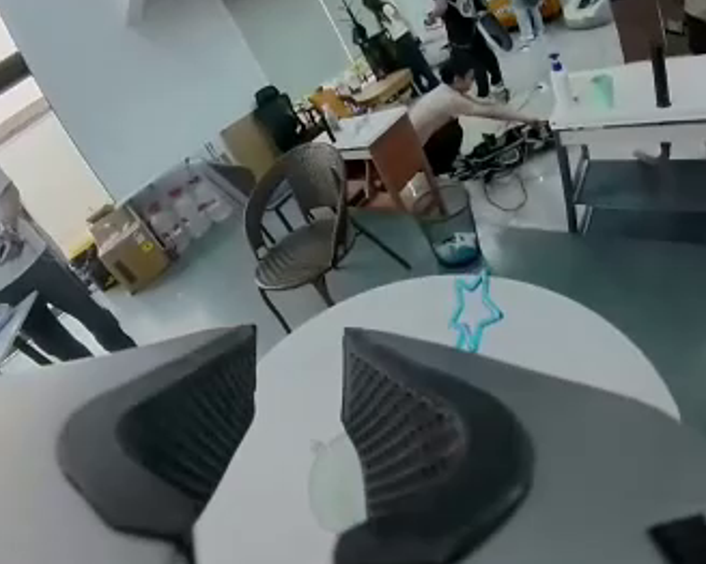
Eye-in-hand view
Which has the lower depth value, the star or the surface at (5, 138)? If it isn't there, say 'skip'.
the star
